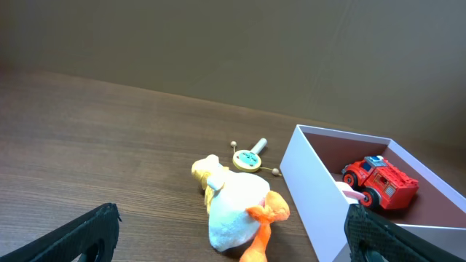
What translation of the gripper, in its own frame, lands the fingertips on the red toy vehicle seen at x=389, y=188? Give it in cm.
right 23.3 cm / down 16.0 cm / forward 20.7 cm
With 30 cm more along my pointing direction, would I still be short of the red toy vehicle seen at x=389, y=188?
no
